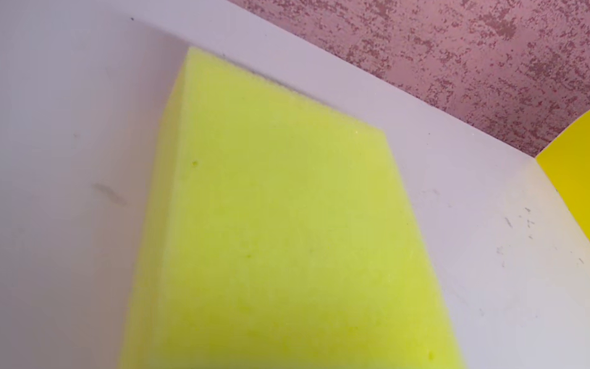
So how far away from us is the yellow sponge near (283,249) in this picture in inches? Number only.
3.8
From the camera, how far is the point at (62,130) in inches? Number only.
4.8
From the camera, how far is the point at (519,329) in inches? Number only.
6.3
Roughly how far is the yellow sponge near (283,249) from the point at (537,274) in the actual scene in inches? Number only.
6.6
